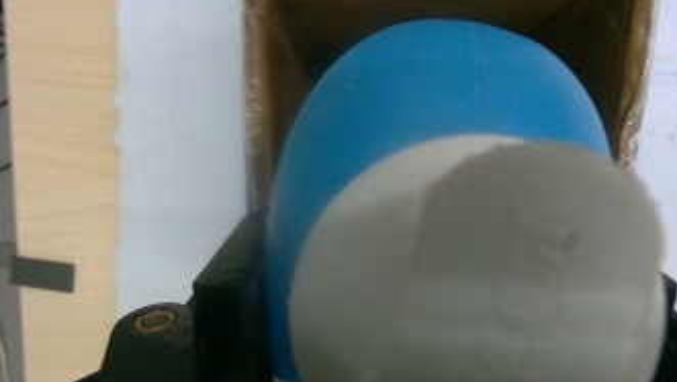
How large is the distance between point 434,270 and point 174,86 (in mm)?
269

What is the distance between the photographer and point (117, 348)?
0.218ft

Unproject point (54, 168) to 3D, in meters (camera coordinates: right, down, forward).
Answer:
(-0.188, -0.015, 0.307)

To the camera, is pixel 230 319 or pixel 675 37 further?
pixel 675 37

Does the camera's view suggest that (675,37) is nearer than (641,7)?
No

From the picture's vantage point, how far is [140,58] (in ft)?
0.95

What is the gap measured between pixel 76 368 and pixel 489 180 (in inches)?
14.03

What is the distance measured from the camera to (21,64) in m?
0.30

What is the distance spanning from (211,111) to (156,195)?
67mm

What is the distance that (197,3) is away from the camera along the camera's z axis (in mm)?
284

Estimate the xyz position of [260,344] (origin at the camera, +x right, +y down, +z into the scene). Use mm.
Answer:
(-14, 27, 79)

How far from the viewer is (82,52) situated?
0.30 meters

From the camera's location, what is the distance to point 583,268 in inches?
2.33

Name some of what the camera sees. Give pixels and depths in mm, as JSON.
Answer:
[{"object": "blue-and-grey ball", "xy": [467, 268], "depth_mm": 59}]

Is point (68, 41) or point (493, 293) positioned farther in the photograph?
point (68, 41)

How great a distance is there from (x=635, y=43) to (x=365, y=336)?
10.6cm

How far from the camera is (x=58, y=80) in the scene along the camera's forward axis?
301 mm

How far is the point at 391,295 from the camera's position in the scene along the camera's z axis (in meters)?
0.06
